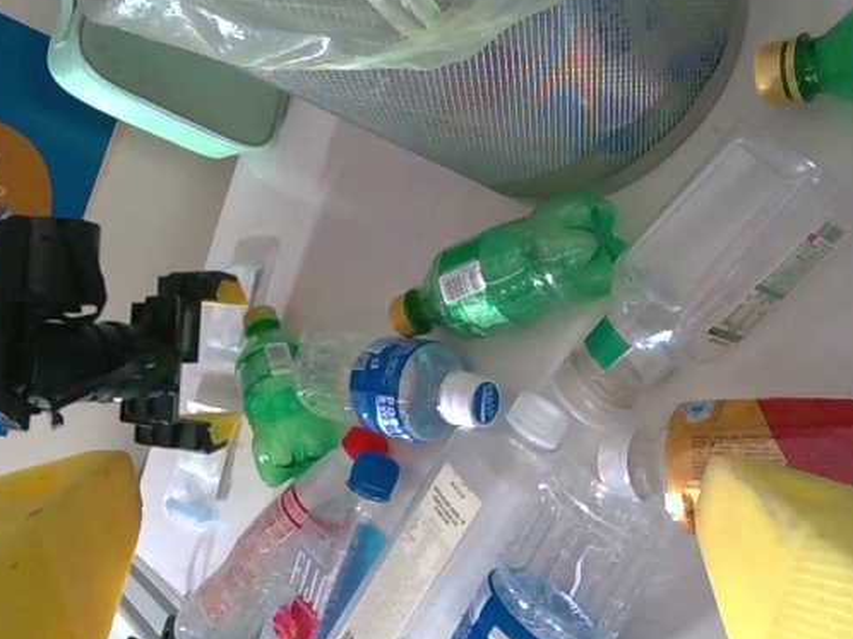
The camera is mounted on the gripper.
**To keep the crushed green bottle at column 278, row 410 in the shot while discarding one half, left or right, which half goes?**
right

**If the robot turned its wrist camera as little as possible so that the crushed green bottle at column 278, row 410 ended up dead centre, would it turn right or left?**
left

